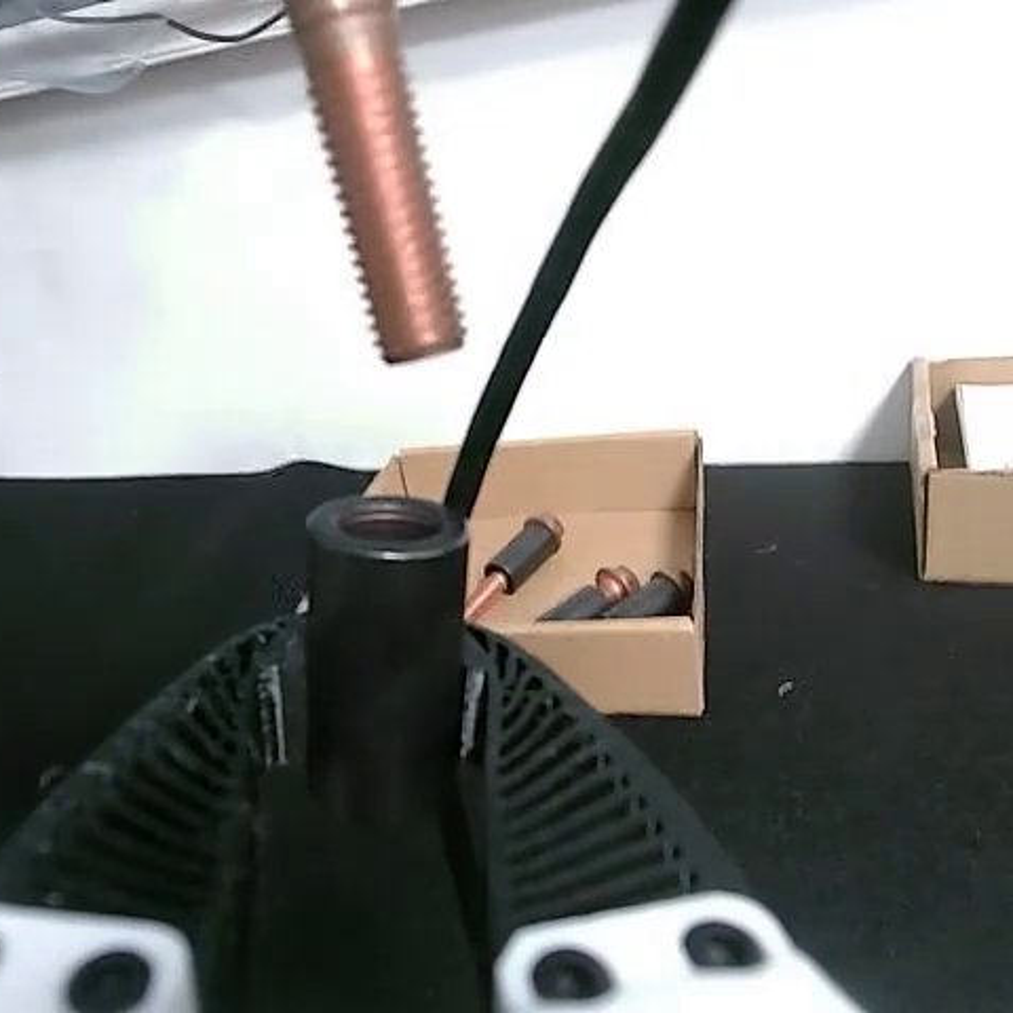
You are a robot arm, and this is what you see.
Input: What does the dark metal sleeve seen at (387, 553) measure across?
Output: Somewhere near 18 millimeters.
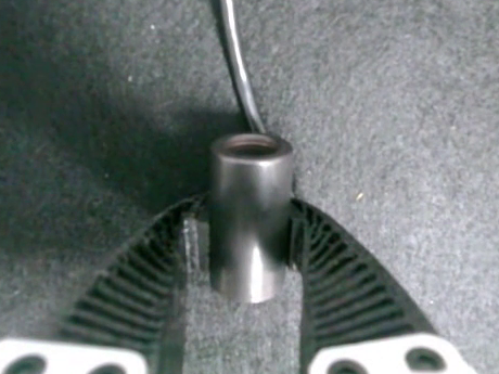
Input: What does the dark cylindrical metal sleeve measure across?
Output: Somewhere near 17 millimeters.
